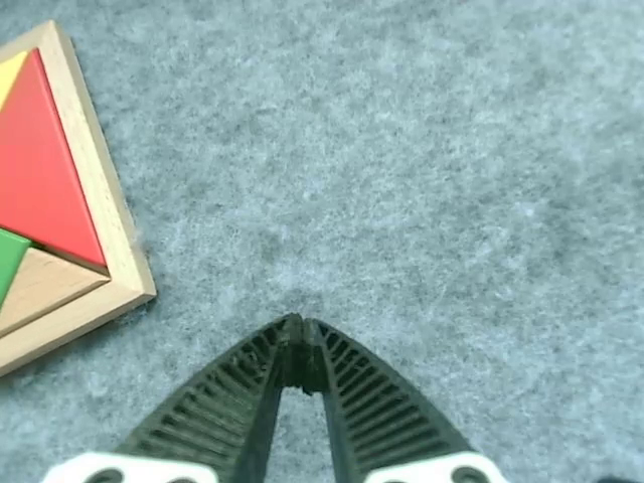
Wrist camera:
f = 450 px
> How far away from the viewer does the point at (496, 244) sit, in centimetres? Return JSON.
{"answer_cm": 13.5}
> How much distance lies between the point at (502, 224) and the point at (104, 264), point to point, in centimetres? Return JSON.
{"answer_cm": 12.8}
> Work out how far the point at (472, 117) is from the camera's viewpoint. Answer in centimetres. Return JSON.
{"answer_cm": 14.4}
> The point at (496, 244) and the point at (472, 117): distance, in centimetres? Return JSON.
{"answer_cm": 4.1}
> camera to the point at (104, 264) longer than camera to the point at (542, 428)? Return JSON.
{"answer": true}
